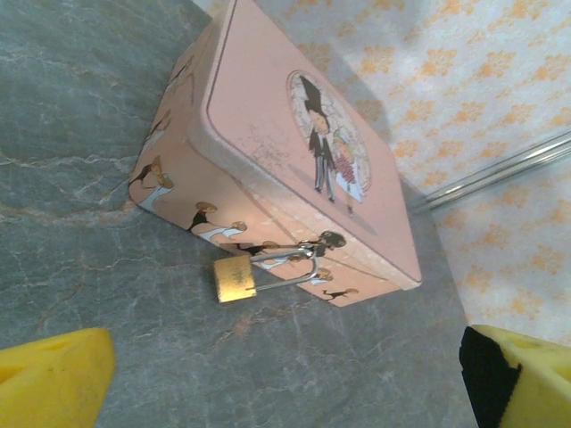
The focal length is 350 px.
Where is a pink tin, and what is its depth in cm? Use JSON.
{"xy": [259, 160], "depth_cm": 19.9}
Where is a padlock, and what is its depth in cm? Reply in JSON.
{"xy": [233, 271], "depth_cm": 24.1}
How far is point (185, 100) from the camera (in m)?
0.225
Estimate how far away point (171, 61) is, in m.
0.314
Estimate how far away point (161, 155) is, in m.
0.207
